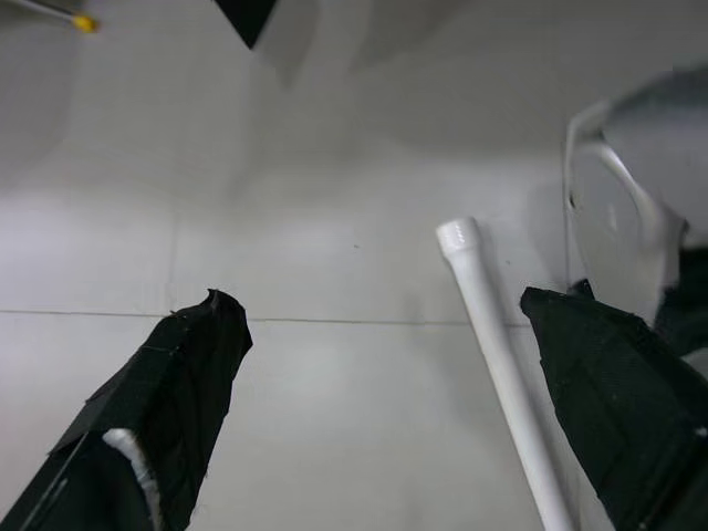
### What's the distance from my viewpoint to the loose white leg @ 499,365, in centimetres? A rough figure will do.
Around 49 centimetres

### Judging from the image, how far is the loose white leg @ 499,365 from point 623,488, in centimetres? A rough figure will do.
Around 45 centimetres

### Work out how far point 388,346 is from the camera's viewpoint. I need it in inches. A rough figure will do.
Around 21 inches

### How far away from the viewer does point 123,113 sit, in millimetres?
Around 808 millimetres

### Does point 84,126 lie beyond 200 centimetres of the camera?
No

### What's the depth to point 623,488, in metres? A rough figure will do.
Around 0.07 metres

